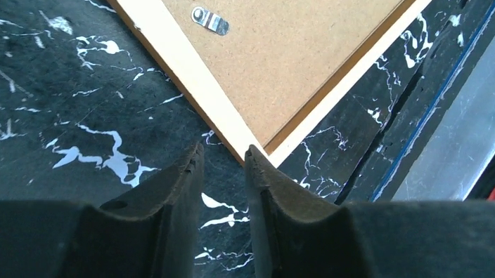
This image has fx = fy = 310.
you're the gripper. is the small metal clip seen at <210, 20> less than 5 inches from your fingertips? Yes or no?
yes

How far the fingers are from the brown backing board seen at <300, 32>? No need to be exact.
approximately 4 inches

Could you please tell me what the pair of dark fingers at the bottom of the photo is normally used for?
They are normally used for gripping and holding objects.

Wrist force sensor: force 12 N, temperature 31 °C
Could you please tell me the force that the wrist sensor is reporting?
The wrist sensor is reporting a force of 12 N.

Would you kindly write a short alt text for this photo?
Dark gripper fingers point at the corner of a light-edged frame with a brown panel, lying on a black surface with white marbling.

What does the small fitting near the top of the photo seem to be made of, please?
It seems to be made of shiny, silver-coloured metal.

